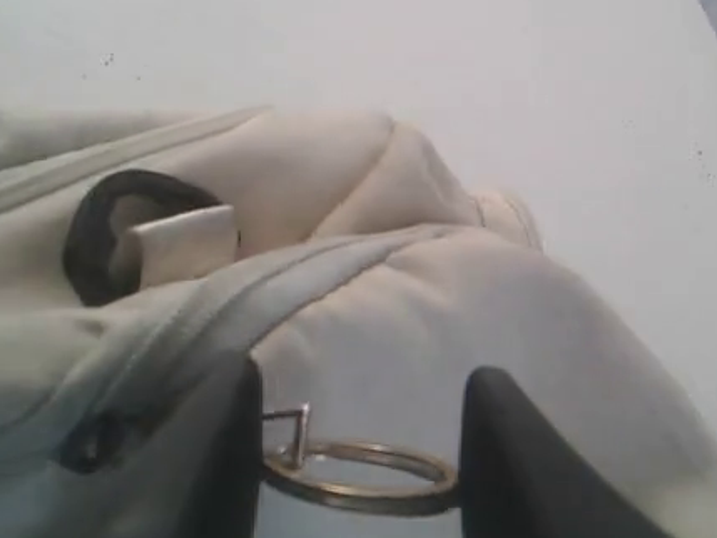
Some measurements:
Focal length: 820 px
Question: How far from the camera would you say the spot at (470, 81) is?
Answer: About 18.9 inches.

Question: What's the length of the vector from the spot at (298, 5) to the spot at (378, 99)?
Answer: Around 2.8 inches.

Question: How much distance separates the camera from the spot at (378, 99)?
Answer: Looks like 17.6 inches.

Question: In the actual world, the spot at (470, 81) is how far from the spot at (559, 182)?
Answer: I get 3.1 inches.

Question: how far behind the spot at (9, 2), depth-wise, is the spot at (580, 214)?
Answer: The spot at (580, 214) is 3.5 inches farther back.

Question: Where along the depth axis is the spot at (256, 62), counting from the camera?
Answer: 16.7 inches or so.

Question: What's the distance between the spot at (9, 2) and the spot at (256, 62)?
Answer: roughly 4.7 inches

